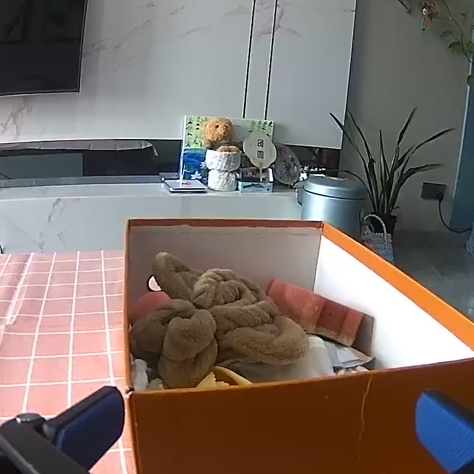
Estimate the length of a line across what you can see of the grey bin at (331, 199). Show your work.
Physical span ≈ 24.8 cm
Edges: (297, 199), (361, 210)
Apparent span = sqrt((361 - 297)^2 + (210 - 199)^2) = 65 px
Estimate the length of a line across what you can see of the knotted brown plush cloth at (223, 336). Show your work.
Physical span ≈ 10.7 cm
Edges: (151, 312), (295, 360)
Apparent span = sqrt((295 - 151)^2 + (360 - 312)^2) = 152 px
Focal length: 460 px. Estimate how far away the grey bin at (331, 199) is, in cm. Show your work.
Distance = focal length * physical span / apparent span = 460 * 24.8 / 65 = 175.5 cm
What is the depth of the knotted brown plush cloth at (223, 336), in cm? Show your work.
Distance = focal length * physical span / apparent span = 460 * 10.7 / 152 = 32.4 cm
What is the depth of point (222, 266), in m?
0.47
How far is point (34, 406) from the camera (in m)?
0.32
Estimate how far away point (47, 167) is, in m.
1.65
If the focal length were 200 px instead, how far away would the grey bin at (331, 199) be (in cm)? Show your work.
Distance = focal length * physical span / apparent span = 200 * 24.8 / 65 = 76.3 cm
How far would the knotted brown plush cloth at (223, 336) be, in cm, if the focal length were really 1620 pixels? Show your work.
Distance = focal length * physical span / apparent span = 1620 * 10.7 / 152 = 114.0 cm
